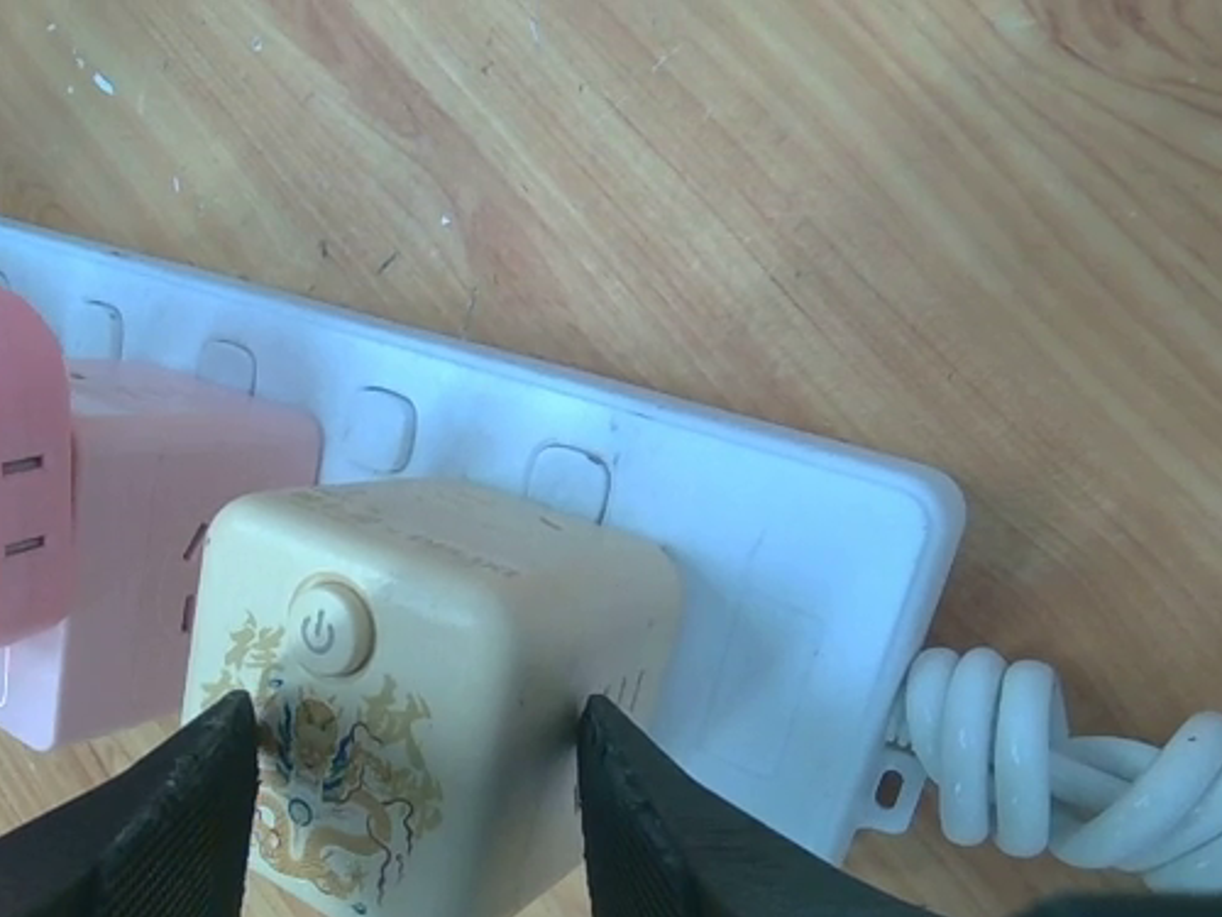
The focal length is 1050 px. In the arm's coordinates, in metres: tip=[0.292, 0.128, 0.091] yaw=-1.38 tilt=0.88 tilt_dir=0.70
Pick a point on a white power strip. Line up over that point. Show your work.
White power strip: pixel (805, 524)
Going straight down, the gripper lands at: (420, 716)
Offset right in the picture ≈ 0.043 m
Offset up in the picture ≈ 0.026 m
Picture right, in the arm's axes = (cos(yaw), sin(yaw)) = (cos(-1.38), sin(-1.38)) = (0.190, -0.982)
Picture up, in the arm's axes = (-sin(yaw), cos(yaw)) = (0.982, 0.190)
Move = offset right × picture right + offset up × picture up = 0.043 × (0.190, -0.982) + 0.026 × (0.982, 0.190) = (0.034, -0.037) m
New position = tip + move = (0.292, 0.128) + (0.034, -0.037) = (0.326, 0.091) m
Distance to move = √(0.034² + (-0.037)²) = 0.050 m
Lined up already (within 0.02 m)? 0.050 ≥ 0.02, so no
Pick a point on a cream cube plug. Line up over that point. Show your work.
Cream cube plug: pixel (424, 610)
Going straight down, the gripper lands at: (420, 716)
Offset right in the picture ≈ 0.013 m
Offset up in the picture ≈ 0.019 m
Picture right, in the arm's axes = (cos(yaw), sin(yaw)) = (cos(-1.38), sin(-1.38)) = (0.190, -0.982)
Picture up, in the arm's axes = (-sin(yaw), cos(yaw)) = (0.982, 0.190)
Move = offset right × picture right + offset up × picture up = 0.013 × (0.190, -0.982) + 0.019 × (0.982, 0.190) = (0.021, -0.009) m
New position = tip + move = (0.292, 0.128) + (0.021, -0.009) = (0.313, 0.119) m
Distance to move = √(0.021² + (-0.009)²) = 0.023 m
Lined up already (within 0.02 m)? 0.023 ≥ 0.02, so no
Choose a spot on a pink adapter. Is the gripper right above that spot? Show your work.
Pink adapter: pixel (1, 480)
Going straight down, the gripper lands at: (420, 716)
Offset right in the picture ≈ -0.057 m
Offset up in the picture ≈ 0.032 m
Picture right, in the arm's axes = (cos(yaw), sin(yaw)) = (cos(-1.38), sin(-1.38)) = (0.190, -0.982)
Picture up, in the arm's axes = (-sin(yaw), cos(yaw)) = (0.982, 0.190)
Move = offset right × picture right + offset up × picture up = -0.057 × (0.190, -0.982) + 0.032 × (0.982, 0.190) = (0.021, 0.062) m
New position = tip + move = (0.292, 0.128) + (0.021, 0.062) = (0.313, 0.190) m
Distance to move = √(0.021² + 0.062²) = 0.065 m
Lined up (within 0.02 m)? 0.065 ≥ 0.02, so no
